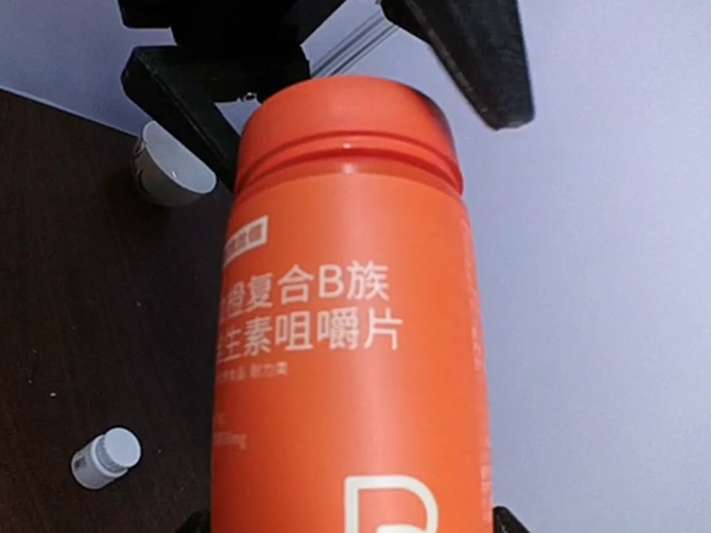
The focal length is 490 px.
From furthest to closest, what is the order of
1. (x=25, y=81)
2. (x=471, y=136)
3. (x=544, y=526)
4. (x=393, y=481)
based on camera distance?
1. (x=471, y=136)
2. (x=544, y=526)
3. (x=25, y=81)
4. (x=393, y=481)

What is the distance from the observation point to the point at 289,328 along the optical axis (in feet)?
0.237

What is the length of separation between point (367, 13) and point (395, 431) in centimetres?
78.7

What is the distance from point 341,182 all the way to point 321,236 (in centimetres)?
1.0

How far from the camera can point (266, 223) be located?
0.081 metres

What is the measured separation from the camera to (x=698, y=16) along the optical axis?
0.522m

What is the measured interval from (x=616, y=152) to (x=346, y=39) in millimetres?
455

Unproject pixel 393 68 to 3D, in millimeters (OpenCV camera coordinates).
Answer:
(62, -313, 734)

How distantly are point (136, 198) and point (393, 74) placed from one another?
0.433 metres

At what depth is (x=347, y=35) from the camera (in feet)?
2.441

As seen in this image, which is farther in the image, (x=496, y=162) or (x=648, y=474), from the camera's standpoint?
(x=496, y=162)

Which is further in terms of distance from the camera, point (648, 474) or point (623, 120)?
point (623, 120)

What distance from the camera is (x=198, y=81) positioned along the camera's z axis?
0.139 m

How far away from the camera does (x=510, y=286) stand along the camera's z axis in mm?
620

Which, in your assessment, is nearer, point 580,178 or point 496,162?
point 580,178

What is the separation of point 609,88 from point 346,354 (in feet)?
2.201

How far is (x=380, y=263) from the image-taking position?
0.075 meters

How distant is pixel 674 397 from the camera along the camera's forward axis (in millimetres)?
506

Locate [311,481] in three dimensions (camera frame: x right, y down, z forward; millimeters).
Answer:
(-6, 30, 64)

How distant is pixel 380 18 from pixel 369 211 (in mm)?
761

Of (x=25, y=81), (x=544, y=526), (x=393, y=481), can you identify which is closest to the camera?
(x=393, y=481)

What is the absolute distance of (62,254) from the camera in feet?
1.348

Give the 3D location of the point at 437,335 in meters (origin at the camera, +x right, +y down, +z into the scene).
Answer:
(0.013, 0.011, 0.075)
